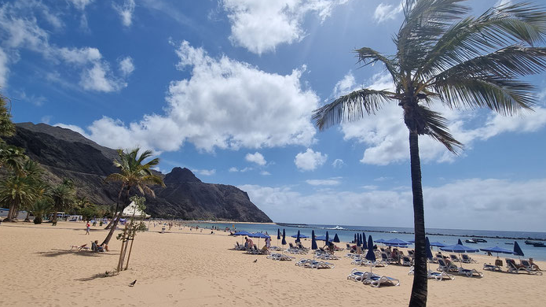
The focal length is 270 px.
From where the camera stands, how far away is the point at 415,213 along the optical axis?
5.52 meters

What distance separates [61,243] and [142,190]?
19.8ft

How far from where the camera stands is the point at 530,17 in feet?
14.5

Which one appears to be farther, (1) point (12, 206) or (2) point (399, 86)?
(1) point (12, 206)

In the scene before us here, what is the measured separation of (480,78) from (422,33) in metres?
1.45

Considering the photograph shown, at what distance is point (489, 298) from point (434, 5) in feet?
33.9

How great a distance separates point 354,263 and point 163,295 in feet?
44.0

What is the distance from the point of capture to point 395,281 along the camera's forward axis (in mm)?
11535

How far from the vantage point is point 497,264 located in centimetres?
1773

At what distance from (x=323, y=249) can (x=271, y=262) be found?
7945 millimetres

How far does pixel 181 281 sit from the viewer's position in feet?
31.1

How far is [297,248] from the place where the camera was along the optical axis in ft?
74.8

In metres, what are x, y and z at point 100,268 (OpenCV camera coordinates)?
(-6.82, 4.54, 10.37)

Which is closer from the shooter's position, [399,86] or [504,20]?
[504,20]

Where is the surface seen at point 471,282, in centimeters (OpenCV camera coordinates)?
(925, 605, 1295)

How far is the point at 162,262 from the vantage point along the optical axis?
509 inches

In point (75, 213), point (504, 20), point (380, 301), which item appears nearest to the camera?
point (504, 20)

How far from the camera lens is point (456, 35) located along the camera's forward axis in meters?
5.12

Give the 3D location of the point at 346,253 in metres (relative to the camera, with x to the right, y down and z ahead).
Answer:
(6.43, 8.91, 24.22)

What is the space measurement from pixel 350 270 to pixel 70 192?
4399 centimetres

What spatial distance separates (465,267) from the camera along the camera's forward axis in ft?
63.4

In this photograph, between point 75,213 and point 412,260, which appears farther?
point 75,213

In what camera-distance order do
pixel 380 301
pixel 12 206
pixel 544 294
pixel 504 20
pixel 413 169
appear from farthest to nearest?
pixel 12 206, pixel 544 294, pixel 380 301, pixel 413 169, pixel 504 20
